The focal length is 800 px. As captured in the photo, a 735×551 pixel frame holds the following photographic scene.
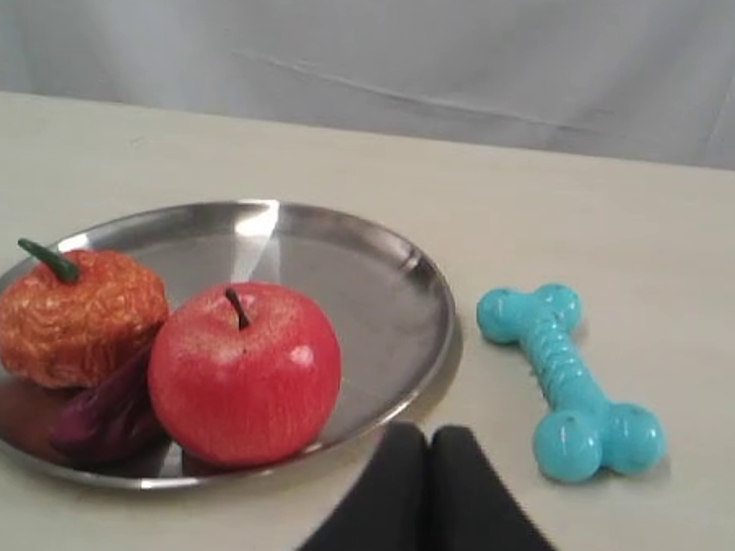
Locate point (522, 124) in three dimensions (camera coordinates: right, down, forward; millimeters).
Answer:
(212, -206, 1086)

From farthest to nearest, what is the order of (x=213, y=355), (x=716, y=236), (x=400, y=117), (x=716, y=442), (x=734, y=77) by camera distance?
(x=400, y=117) > (x=734, y=77) > (x=716, y=236) > (x=716, y=442) > (x=213, y=355)

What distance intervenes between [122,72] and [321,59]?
0.924ft

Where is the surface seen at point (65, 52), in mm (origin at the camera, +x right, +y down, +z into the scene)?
(-415, -307, 1142)

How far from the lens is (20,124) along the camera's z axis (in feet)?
2.378

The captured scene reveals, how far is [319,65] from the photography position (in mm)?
1105

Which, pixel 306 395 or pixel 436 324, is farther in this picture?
pixel 436 324

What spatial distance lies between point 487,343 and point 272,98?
0.781 meters

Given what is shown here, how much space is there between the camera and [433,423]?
0.390 metres

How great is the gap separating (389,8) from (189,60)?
29.2cm

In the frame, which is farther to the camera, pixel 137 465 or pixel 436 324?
pixel 436 324

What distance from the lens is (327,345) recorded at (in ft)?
1.164

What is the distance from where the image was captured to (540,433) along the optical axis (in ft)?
1.165

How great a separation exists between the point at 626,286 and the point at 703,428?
5.04 inches

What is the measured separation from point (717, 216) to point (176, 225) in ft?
1.252

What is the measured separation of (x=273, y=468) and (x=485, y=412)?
0.363ft

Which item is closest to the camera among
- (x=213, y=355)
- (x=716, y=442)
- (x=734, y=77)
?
(x=213, y=355)

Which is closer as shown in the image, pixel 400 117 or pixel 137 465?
pixel 137 465

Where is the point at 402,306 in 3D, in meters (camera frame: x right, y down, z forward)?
(0.021, 0.018, 0.468)

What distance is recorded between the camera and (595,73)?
103.3 cm

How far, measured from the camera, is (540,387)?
0.388 meters

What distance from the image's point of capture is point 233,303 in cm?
35.1

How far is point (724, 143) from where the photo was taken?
103.7 cm
